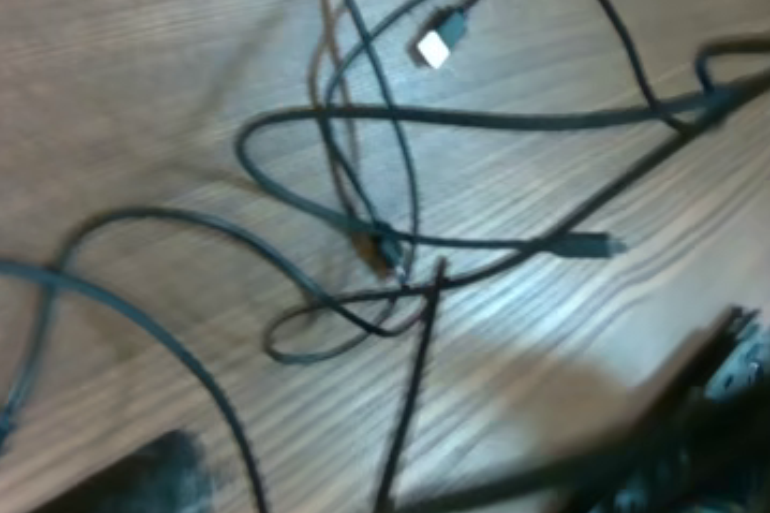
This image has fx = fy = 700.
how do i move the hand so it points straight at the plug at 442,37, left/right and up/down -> 22 millimetres left and 7 millimetres up to line up with the plug at 442,37.
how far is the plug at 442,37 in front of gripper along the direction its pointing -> I'd say 261 millimetres.
